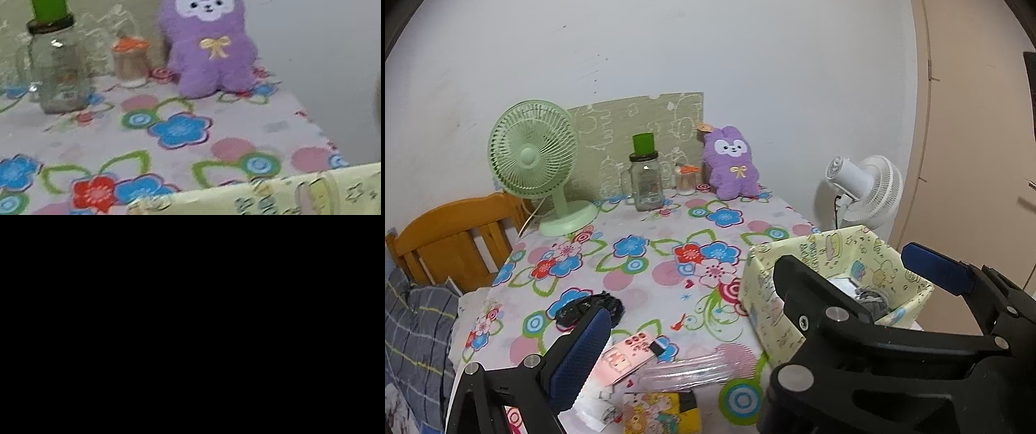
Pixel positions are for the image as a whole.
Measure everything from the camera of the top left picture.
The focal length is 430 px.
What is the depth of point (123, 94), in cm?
66.9
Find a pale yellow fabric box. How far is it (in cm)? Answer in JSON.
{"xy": [280, 214], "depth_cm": 27.8}
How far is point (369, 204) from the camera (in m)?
0.278
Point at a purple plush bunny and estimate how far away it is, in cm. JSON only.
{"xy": [211, 31], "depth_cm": 61.1}
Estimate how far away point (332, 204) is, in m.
0.275
